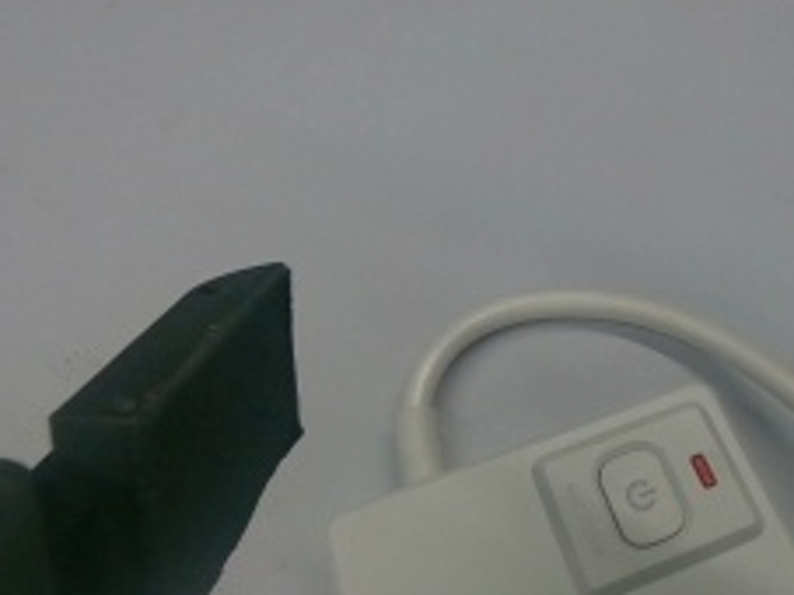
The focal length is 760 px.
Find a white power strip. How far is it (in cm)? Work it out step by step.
Pixel: (589, 558)
Opposite edges: (334, 532), (785, 532)
Size in the image = 785 - 334 = 451 px
Real size ≈ 8.7 cm
Distance = focal length · real size / size in the image = 760 · 8.7 / 451 = 14.7 cm
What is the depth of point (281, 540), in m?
0.17
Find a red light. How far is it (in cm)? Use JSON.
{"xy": [697, 460], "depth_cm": 15.0}
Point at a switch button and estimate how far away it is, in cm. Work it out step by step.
Pixel: (641, 491)
Opposite edges: (621, 449), (662, 542)
Size in the image = √((662 - 621)² + (542 - 449)²) = 102 px
Real size ≈ 1.9 cm
Distance = focal length · real size / size in the image = 760 · 1.9 / 102 = 14.2 cm
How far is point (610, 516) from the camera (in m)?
0.14
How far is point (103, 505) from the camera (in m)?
0.07
